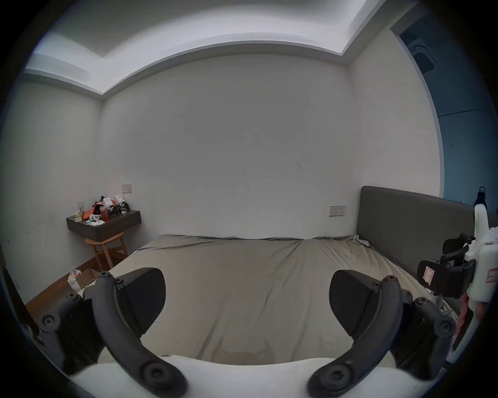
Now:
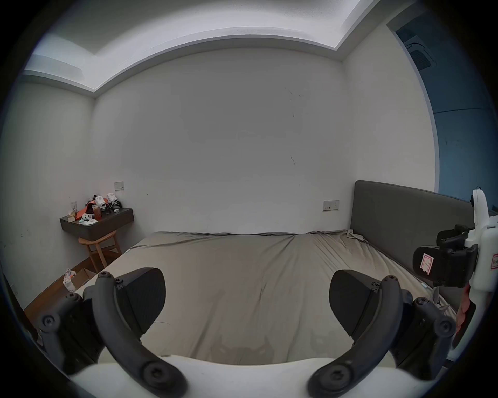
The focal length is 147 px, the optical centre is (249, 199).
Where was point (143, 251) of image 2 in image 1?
[148, 253]
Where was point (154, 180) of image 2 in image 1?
[162, 184]
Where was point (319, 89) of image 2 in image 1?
[325, 95]
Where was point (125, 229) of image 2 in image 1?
[132, 231]
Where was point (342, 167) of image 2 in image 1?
[348, 172]
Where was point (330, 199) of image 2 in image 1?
[336, 205]
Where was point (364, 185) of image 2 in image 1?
[370, 190]
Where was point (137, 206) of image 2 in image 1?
[145, 208]
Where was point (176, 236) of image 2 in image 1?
[183, 239]
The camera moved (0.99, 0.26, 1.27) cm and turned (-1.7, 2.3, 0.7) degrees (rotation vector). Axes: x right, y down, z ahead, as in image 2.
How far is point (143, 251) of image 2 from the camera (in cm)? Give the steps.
Match in image 1: (148, 253)
Lens distortion: too large to triangulate
Depth ~ 88.7 cm
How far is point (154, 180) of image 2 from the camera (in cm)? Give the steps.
Match in image 1: (162, 184)
Lens distortion: too large to triangulate
Depth ~ 118.9 cm
